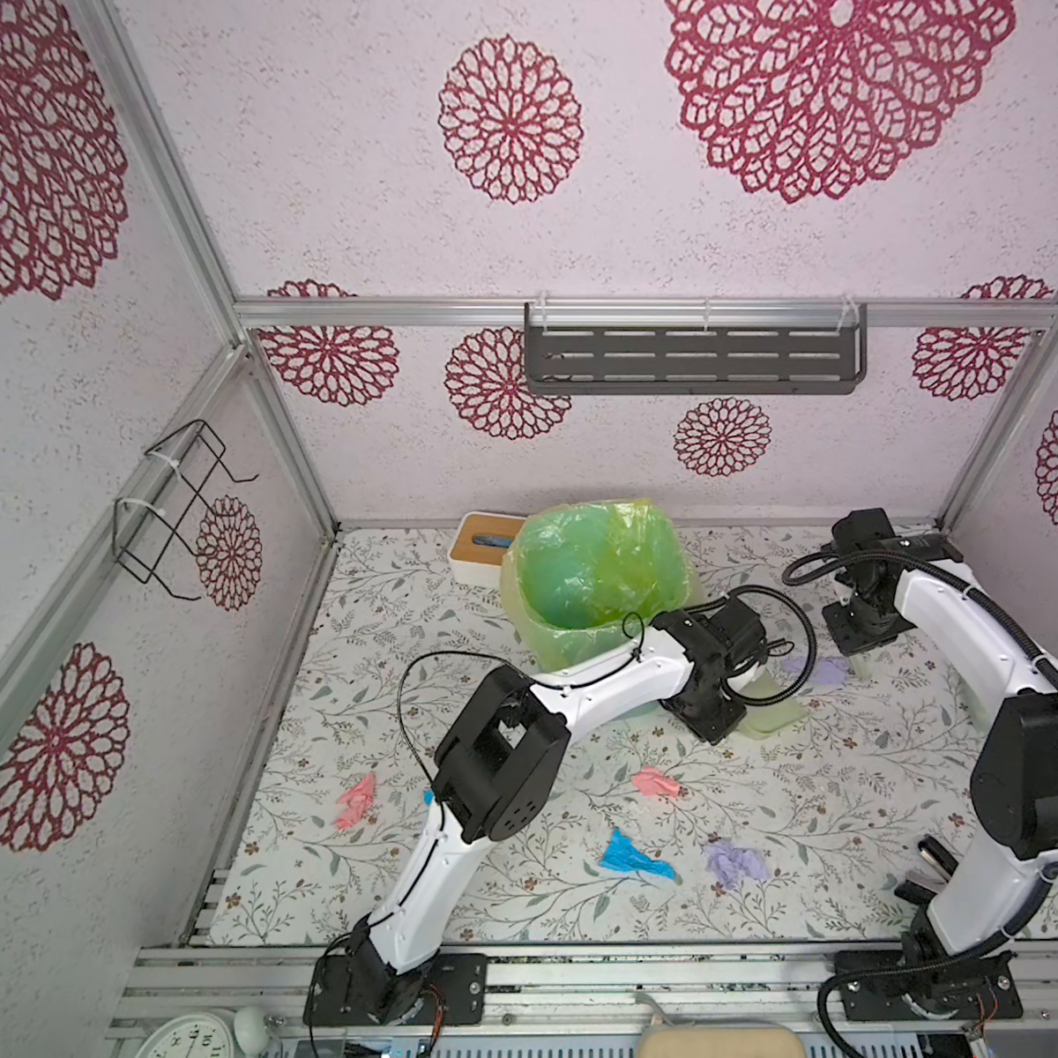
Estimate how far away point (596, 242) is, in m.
0.882
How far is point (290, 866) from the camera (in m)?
0.850
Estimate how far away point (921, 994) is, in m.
0.697
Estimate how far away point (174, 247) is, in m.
0.842
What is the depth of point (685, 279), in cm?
92.6
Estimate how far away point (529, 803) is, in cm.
56.6
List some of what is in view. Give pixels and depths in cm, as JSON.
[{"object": "purple paper scrap", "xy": [731, 861], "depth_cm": 83.7}, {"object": "blue paper scrap", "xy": [620, 852], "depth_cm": 85.9}, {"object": "pink paper scrap", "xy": [650, 780], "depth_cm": 90.6}, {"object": "white wooden-top tissue box", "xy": [479, 543], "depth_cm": 113.3}]
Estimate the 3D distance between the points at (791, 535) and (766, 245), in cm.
51.1
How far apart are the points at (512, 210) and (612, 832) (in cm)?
82.6
